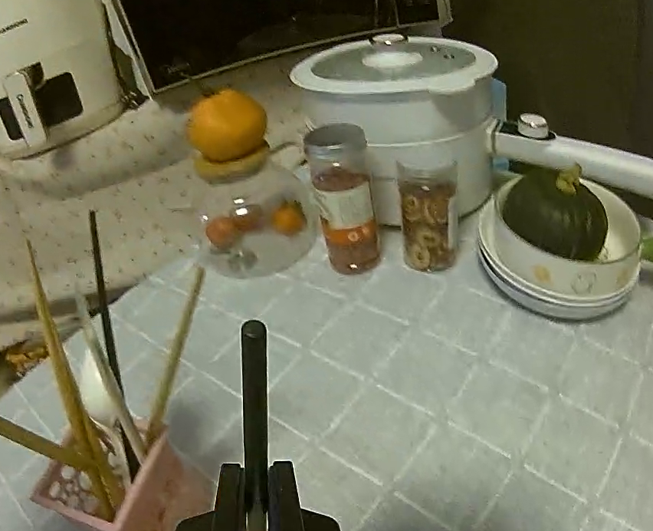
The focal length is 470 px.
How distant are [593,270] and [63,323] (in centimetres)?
77.7

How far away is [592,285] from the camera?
36.4 centimetres

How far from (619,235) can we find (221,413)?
0.402 meters

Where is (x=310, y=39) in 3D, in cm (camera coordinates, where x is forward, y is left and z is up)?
(62.9, 1.3, 32.8)

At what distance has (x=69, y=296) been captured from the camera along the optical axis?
69.7 centimetres

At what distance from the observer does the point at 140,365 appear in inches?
17.39

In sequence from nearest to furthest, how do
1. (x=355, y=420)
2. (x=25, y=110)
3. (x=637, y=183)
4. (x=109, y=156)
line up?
(x=355, y=420) → (x=637, y=183) → (x=25, y=110) → (x=109, y=156)

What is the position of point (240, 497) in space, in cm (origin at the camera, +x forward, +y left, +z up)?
(9.7, 1.9, -5.2)

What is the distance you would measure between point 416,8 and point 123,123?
47.7 centimetres

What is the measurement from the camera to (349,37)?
0.644 m

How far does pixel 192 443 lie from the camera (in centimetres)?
36.2

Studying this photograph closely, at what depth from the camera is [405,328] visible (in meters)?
0.429

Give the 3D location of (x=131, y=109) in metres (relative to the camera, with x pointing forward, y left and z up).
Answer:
(0.683, 0.298, 0.261)

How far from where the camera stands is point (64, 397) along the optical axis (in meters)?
0.262

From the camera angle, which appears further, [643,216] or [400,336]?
[643,216]

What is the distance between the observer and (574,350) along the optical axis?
380 mm

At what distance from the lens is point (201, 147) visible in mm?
463

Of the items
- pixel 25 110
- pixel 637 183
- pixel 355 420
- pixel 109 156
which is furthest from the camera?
pixel 109 156

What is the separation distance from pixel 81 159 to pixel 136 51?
193 mm

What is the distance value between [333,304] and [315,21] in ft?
1.362

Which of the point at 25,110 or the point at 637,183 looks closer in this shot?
the point at 637,183

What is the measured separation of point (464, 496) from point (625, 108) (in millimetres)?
604

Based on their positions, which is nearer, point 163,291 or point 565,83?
point 163,291
